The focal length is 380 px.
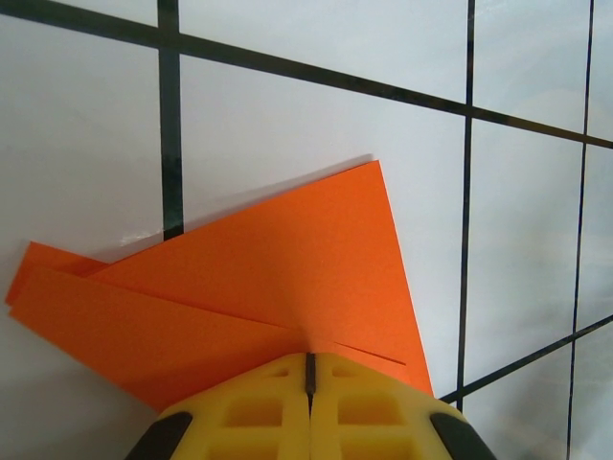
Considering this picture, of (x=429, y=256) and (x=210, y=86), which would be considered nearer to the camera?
(x=210, y=86)

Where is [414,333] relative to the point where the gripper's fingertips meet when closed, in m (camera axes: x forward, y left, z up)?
(0.022, -0.032, 0.003)

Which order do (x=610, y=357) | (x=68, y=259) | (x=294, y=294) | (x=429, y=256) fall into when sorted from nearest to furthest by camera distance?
(x=68, y=259) → (x=294, y=294) → (x=429, y=256) → (x=610, y=357)

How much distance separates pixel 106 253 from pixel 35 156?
1.9 cm

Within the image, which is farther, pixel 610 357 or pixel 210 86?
pixel 610 357

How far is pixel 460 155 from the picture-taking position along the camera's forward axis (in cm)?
12.7

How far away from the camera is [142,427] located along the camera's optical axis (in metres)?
0.074

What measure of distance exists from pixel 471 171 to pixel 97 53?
4.54 inches

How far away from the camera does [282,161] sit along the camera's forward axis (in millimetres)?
88

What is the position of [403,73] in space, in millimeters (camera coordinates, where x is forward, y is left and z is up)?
(109, -29, 46)

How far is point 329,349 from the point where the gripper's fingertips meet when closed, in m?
0.008

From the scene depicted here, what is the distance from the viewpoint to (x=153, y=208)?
0.237 feet

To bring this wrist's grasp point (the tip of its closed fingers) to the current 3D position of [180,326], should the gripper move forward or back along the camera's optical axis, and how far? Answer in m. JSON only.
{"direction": "back", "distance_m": 0.018}

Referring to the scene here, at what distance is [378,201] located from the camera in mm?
105

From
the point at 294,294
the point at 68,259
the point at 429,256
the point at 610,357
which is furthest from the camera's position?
the point at 610,357

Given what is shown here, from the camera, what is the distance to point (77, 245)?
6.5 centimetres

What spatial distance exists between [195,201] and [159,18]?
0.035 meters

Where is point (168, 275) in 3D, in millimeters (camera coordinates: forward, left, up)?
(74, 27, -8)

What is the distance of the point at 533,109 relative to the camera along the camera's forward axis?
0.504 feet

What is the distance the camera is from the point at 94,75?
0.065 metres

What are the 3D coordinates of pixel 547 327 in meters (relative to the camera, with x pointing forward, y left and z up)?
(0.174, -0.113, -0.044)

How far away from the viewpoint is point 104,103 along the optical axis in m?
0.066

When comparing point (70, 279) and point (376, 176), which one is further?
point (376, 176)

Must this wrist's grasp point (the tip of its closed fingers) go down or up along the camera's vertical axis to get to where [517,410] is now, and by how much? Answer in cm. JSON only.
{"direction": "down", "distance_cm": 4.3}

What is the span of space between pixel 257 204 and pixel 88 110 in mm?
36

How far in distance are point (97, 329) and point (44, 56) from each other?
0.154ft
